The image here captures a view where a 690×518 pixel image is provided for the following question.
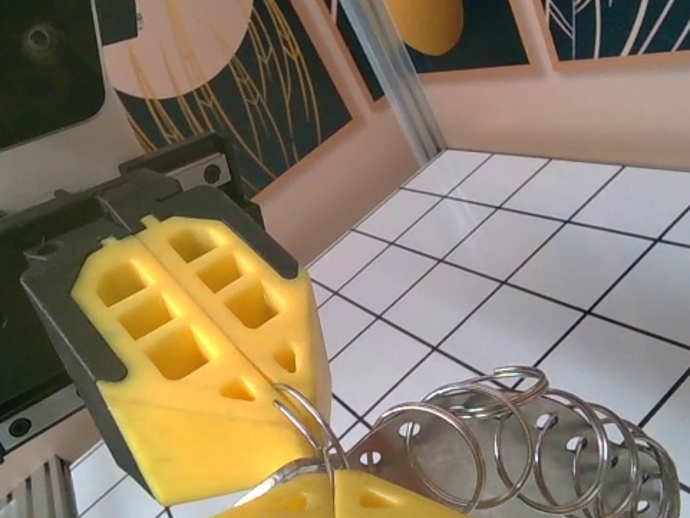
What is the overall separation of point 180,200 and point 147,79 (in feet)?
2.116

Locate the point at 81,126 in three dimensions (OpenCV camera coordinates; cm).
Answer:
(-6.6, -3.3, 14.0)

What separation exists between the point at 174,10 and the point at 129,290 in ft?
2.252

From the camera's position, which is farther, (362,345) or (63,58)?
(362,345)

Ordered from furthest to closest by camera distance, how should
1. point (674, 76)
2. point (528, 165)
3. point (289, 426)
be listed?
point (528, 165) > point (674, 76) > point (289, 426)

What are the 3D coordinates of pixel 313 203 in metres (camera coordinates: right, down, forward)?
(-0.048, -0.083, 0.856)

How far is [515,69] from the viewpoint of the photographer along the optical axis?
0.706 m

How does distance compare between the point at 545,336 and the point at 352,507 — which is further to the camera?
the point at 545,336

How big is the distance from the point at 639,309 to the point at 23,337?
46.6cm

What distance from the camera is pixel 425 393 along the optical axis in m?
0.508

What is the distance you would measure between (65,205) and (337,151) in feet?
2.437

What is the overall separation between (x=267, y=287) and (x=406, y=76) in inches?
31.61

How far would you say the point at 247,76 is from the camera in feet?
2.542

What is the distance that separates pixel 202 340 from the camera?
11.1 centimetres

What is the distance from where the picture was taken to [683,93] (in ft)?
1.832

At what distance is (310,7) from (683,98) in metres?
0.479

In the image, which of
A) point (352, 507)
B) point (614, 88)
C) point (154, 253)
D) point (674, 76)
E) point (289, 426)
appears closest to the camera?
point (352, 507)

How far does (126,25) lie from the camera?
136mm

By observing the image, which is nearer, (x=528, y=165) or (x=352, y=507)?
(x=352, y=507)

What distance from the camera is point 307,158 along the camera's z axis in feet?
2.761

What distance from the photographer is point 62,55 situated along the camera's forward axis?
12.0 centimetres

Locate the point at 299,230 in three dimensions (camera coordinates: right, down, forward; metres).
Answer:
(-0.070, -0.042, 0.852)

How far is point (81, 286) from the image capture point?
116mm
